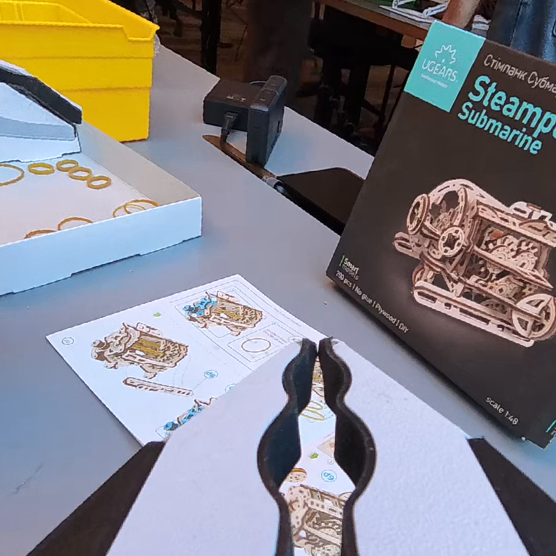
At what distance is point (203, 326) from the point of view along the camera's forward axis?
0.34 m

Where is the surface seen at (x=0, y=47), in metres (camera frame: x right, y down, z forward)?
(-0.212, -0.169, 0.471)

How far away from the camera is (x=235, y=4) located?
4.91 meters

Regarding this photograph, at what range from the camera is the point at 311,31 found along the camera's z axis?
102.46 inches

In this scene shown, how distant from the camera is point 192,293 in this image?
36.9 centimetres

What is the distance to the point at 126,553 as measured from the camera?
0.07m

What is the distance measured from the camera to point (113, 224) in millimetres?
376

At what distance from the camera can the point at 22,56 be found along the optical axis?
483 millimetres

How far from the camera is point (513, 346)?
10.91 inches

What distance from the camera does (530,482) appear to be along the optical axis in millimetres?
77

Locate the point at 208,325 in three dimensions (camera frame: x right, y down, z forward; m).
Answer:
(-0.044, 0.035, 0.340)
